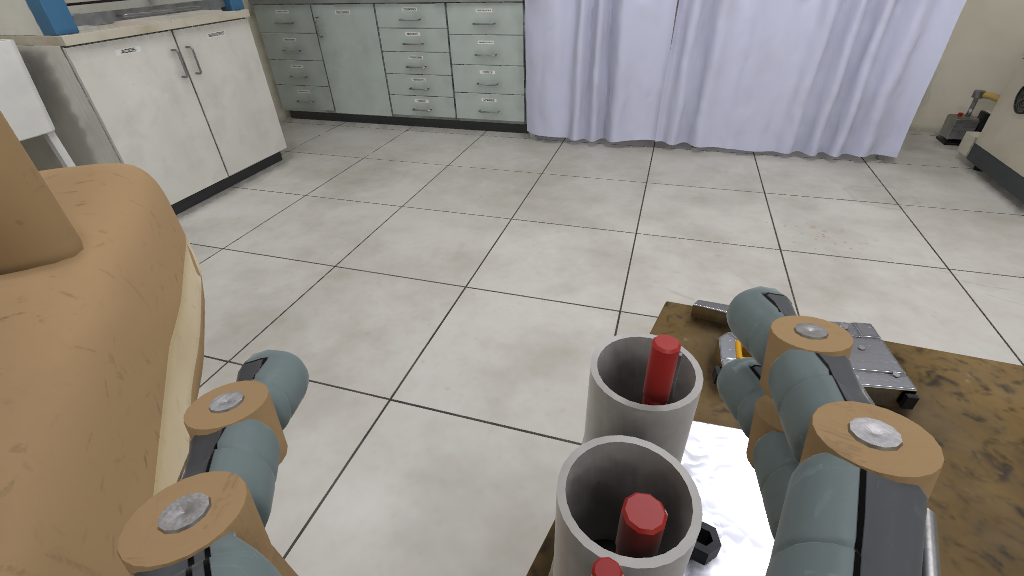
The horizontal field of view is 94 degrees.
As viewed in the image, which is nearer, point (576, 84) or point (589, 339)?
point (589, 339)

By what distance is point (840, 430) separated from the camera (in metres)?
0.066

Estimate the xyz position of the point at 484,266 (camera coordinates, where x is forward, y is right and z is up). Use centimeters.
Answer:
(199.6, -11.5, 9.0)

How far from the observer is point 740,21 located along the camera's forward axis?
258.4 cm

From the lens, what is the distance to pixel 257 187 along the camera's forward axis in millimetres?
2773

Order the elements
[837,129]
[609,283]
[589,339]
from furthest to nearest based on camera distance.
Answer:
[837,129] > [609,283] > [589,339]

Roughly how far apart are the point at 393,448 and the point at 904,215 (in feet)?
8.174

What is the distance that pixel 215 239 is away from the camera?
2267 mm

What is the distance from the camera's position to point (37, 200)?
0.231m

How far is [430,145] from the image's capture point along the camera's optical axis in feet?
10.780

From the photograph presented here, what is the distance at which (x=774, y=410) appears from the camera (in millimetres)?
100

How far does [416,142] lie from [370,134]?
1.430 feet

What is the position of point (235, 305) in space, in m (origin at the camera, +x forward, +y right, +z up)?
(1.826, -1.058, -0.067)

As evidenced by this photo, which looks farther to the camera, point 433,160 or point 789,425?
point 433,160

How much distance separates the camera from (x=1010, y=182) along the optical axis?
2319mm

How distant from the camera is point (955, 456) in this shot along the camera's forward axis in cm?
36.1

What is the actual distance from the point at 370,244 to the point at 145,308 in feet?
6.439

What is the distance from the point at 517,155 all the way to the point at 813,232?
172.1 cm

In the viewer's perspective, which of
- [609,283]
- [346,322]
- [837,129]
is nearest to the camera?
[346,322]

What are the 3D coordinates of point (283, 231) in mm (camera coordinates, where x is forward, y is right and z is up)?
(2312, -1107, 274)

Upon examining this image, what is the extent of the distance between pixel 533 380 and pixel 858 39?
2.558 meters

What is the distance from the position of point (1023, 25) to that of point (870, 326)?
12.588 feet
